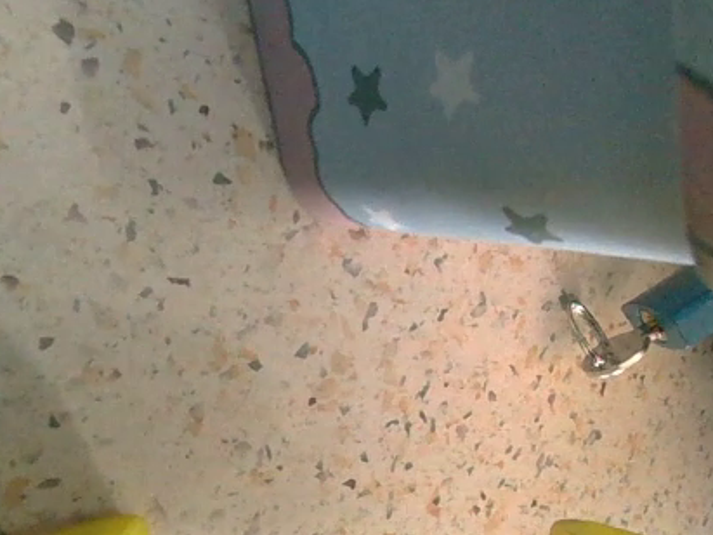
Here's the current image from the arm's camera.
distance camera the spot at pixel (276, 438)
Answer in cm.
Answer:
10.4 cm.
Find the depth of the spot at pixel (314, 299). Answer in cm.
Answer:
10.6 cm.
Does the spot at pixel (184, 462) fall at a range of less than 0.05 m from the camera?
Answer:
No.
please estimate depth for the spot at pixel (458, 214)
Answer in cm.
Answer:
8.2 cm.
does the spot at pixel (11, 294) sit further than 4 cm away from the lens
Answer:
Yes.
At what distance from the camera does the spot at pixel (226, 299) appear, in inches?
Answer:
3.8 in.
